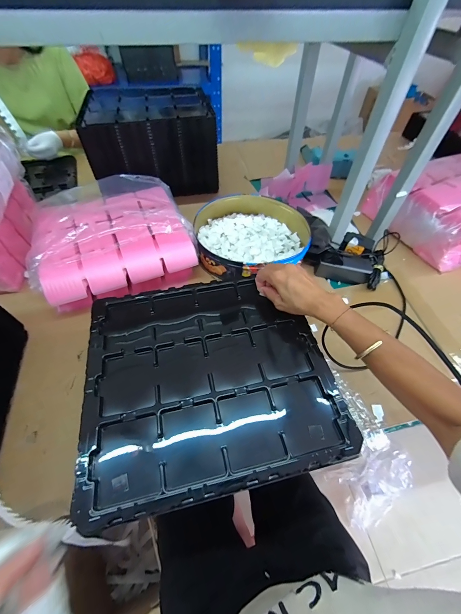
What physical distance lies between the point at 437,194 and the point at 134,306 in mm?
761

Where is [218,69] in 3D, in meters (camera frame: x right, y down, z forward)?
(-0.081, -1.539, 1.665)

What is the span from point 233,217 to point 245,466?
0.644m

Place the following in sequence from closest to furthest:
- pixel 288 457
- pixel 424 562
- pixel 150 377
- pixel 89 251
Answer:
1. pixel 288 457
2. pixel 150 377
3. pixel 89 251
4. pixel 424 562

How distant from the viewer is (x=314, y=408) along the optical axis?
386 mm

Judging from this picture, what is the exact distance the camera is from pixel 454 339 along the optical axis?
1.831 ft

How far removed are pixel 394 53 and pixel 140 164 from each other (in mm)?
634

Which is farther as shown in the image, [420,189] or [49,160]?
[49,160]

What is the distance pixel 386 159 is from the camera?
1.097m

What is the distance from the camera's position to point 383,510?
0.921 metres

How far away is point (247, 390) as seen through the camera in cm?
39.2

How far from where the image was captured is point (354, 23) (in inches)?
14.04

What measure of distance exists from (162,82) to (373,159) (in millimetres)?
1793

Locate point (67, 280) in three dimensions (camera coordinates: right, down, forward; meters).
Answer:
(-0.334, -0.055, 0.528)

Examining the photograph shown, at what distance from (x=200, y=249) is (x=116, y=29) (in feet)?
1.231

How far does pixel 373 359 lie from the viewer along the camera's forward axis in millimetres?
375

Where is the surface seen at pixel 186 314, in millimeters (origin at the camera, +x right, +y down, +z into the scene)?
(-80, 14, 471)

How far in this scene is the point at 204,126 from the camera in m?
0.722

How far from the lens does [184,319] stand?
1.520 ft

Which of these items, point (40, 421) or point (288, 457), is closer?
point (288, 457)

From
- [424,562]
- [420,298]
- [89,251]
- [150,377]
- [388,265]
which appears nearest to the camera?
[150,377]

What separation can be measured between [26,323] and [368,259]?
2.653ft

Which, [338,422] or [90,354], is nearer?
[338,422]
